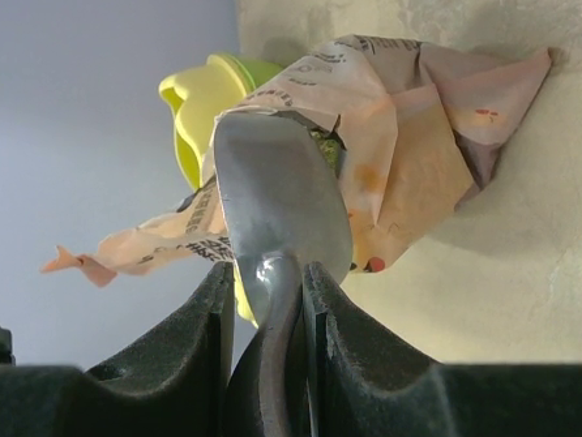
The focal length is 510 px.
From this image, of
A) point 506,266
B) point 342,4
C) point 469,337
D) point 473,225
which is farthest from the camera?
point 342,4

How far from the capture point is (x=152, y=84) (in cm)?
91.3

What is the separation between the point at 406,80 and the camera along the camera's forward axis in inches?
12.25

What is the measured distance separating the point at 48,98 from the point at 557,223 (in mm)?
825

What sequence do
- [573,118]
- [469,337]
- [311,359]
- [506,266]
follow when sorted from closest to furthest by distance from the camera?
[311,359] → [573,118] → [506,266] → [469,337]

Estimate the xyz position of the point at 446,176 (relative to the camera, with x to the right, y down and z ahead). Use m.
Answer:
(0.095, -0.026, 0.317)

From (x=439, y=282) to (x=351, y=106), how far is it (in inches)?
8.53

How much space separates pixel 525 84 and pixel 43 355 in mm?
893

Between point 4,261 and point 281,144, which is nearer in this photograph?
point 281,144

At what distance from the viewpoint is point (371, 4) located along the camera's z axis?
46.7cm

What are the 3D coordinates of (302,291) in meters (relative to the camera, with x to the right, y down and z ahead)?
(0.003, 0.018, 0.124)

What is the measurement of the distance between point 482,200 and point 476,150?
5.9 cm

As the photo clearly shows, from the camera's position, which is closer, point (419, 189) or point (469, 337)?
point (419, 189)

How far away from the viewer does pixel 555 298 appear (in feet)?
1.04

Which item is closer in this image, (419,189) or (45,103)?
(419,189)

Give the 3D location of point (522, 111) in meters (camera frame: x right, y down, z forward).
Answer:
(0.137, -0.064, 0.307)

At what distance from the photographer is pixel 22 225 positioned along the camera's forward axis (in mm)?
867

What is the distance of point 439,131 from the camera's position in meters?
0.31

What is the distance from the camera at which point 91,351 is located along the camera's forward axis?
923mm

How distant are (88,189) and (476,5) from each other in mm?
742

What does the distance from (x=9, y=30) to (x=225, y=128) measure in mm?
837

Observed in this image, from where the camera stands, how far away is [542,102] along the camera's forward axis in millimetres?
304

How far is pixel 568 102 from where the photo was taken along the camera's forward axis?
286mm
